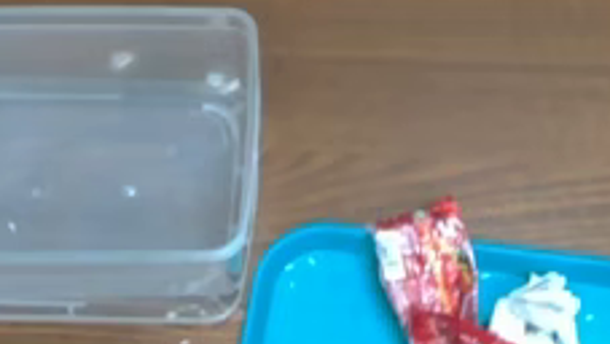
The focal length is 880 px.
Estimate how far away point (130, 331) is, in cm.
58.6
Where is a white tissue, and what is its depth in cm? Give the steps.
Location: (533, 318)
Endpoints: (498, 335), (576, 331)
Apparent size = sqrt((576 - 498)^2 + (335 - 331)^2) = 78 px
Real size ≈ 4.9 cm
Distance from the camera = focal length * real size / apparent size = 880 * 4.9 / 78 = 55.3 cm
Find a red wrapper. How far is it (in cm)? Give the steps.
Location: (425, 256)
Endpoints: (402, 319), (477, 289)
Apparent size = sqrt((477 - 402)^2 + (319 - 289)^2) = 81 px
Real size ≈ 5.4 cm
Distance from the camera = focal length * real size / apparent size = 880 * 5.4 / 81 = 58.7 cm
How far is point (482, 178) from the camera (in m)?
0.657
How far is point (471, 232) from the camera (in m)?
0.631
